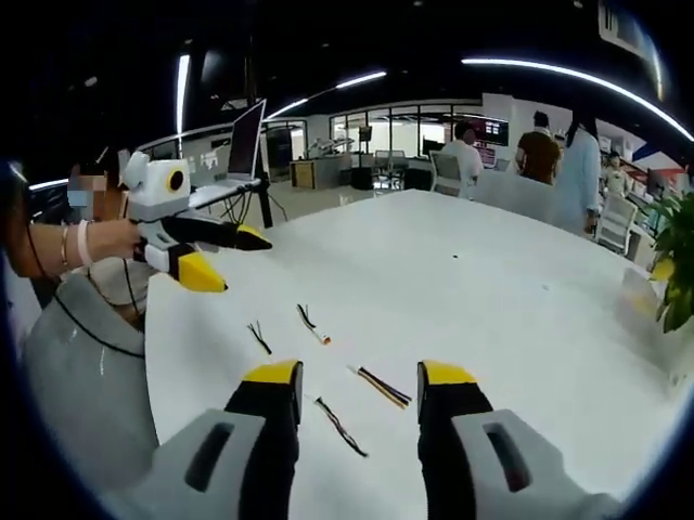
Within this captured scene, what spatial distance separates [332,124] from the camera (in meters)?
5.709

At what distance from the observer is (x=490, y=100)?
353.7 centimetres

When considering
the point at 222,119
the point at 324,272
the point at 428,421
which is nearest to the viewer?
the point at 428,421

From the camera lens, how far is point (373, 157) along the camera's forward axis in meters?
5.147

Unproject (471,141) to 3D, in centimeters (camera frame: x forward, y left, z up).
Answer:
(206.0, -131.3, 139.3)

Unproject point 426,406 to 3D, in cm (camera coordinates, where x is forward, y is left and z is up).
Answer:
(7.8, -3.0, -5.9)

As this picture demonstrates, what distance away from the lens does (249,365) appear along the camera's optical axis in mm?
244

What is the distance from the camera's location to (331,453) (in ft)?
0.505

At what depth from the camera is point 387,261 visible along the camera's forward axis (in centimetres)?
46.9

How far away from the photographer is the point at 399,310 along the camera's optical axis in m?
0.333

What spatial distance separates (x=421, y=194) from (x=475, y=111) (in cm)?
521.1

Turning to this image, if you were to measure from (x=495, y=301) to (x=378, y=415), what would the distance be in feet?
0.888

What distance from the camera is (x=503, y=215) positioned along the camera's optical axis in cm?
78.9

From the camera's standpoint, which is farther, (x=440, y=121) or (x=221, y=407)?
(x=440, y=121)

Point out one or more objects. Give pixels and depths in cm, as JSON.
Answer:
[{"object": "white plug", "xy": [323, 338], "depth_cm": 28.9}]

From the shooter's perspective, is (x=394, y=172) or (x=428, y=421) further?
(x=394, y=172)

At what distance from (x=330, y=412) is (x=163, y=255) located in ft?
0.736

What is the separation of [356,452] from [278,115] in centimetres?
684.7
